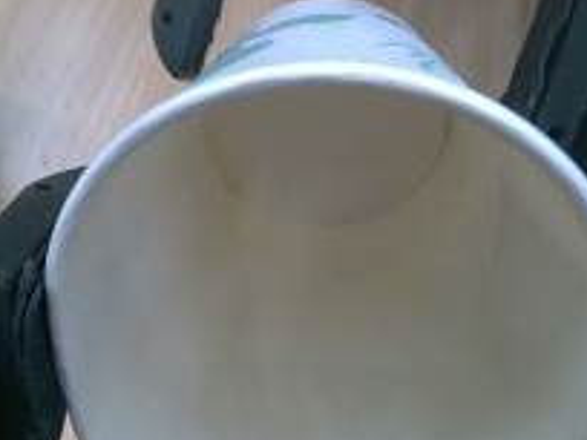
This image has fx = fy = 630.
How far does point (202, 312) lie from the point of view of this shot?
Answer: approx. 10.7 centimetres
Is point (476, 274) more in the foreground than point (116, 381)?
Answer: nope
I want to know how far point (133, 191) is from the camera.
Answer: approx. 8.8 centimetres
